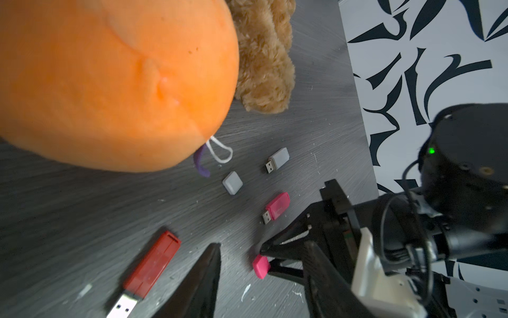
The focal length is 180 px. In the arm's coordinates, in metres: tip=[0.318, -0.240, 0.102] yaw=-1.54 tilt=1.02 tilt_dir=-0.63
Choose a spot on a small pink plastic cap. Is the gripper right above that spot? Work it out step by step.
Small pink plastic cap: at (260, 264)
Where the gripper would land: (189, 235)
Error right in the image ≈ 0.075 m
Error up in the image ≈ -0.032 m
Image right, in the arm's axes = (cos(yaw), sin(yaw)) = (cos(-1.54), sin(-1.54)) = (0.031, -1.000)
Image up, in the arm's axes = (-sin(yaw), cos(yaw)) = (1.000, 0.031)
Move = error right × image right + error up × image up = 0.075 × (0.031, -1.000) + (-0.032) × (1.000, 0.031) = (-0.030, -0.076) m
Goal = tip + move = (0.318, -0.240) + (-0.030, -0.076) = (0.288, -0.316) m
Length of the move = √((-0.030)² + (-0.076)²) = 0.082 m
Lined up (within 0.02 m)? 0.082 ≥ 0.02, so no
